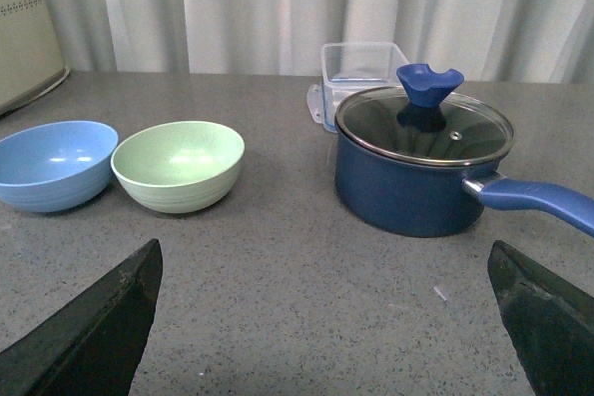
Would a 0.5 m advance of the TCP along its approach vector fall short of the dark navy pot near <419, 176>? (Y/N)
N
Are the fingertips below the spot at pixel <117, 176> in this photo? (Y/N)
Y.
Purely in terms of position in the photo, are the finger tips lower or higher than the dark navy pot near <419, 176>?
The finger tips are lower in the photo.
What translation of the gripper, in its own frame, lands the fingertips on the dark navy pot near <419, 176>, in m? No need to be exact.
In the tool frame, the offset from the fingertips to the dark navy pot near <419, 176> is 0.10 m right, 0.11 m down and 0.21 m forward.
